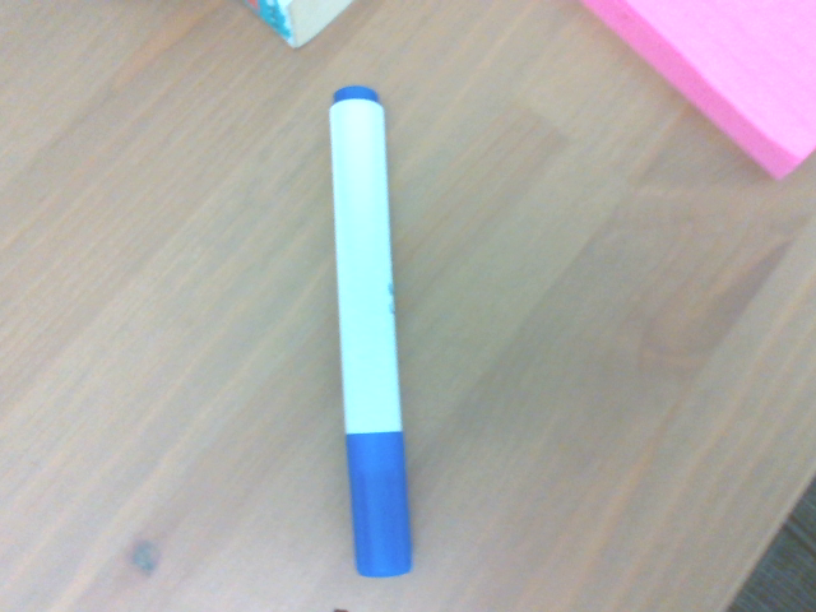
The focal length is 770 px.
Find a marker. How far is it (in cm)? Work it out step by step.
Position in the image: (366, 332)
Opposite edges: (353, 86), (383, 576)
Size in pixels = sqrt((383 - 353)^2 + (576 - 86)^2) = 491 px
True size: about 13.2 cm
Depth = focal length * true size / size in pixels = 770 * 13.2 / 491 = 20.7 cm
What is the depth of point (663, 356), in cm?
22.1
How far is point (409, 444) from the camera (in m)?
0.214
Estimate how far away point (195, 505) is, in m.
0.208
